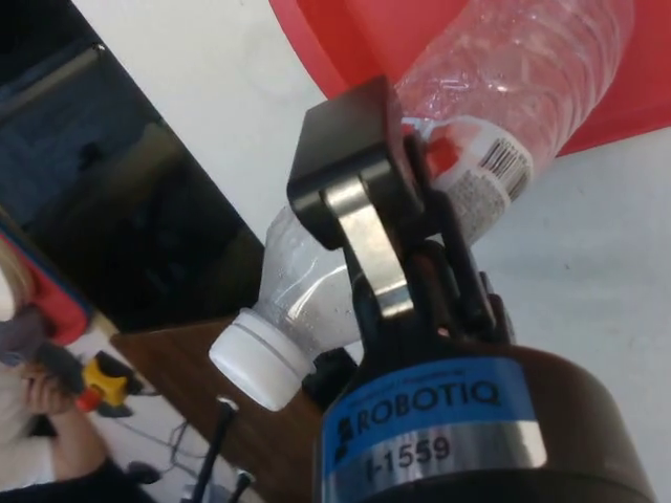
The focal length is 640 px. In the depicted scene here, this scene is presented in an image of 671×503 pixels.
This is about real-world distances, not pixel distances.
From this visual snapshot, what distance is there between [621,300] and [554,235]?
0.236 ft

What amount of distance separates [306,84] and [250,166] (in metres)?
0.117

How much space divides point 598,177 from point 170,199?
53.96 inches

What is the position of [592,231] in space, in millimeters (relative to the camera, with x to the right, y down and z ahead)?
(177, -22, 446)

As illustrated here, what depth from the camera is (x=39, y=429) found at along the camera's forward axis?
1676 millimetres

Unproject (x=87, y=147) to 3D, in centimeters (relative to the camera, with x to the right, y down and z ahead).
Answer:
(-81.1, -37.6, 208.5)

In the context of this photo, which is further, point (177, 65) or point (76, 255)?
point (76, 255)

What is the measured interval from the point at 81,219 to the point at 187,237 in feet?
0.922

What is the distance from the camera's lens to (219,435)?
3.390ft

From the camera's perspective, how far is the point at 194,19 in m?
0.491

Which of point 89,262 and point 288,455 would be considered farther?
point 89,262

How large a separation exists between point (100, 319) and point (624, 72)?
0.999 m

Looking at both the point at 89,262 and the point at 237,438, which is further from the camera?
the point at 89,262

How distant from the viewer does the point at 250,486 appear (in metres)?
1.261

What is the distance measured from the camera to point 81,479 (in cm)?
164.3

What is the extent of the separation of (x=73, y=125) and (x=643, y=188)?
196.9 cm

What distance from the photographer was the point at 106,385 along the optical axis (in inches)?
46.66

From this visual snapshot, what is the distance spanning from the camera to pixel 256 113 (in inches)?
20.63

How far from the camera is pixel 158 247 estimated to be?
168.4cm

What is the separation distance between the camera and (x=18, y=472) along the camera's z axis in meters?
1.593

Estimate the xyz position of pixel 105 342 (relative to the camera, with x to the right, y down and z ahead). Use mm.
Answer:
(-427, 146, 1179)

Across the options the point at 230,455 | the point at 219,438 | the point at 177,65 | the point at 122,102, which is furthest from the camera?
the point at 122,102

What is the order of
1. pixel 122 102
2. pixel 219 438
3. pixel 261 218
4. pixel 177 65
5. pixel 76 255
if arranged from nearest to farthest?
pixel 177 65, pixel 261 218, pixel 219 438, pixel 76 255, pixel 122 102
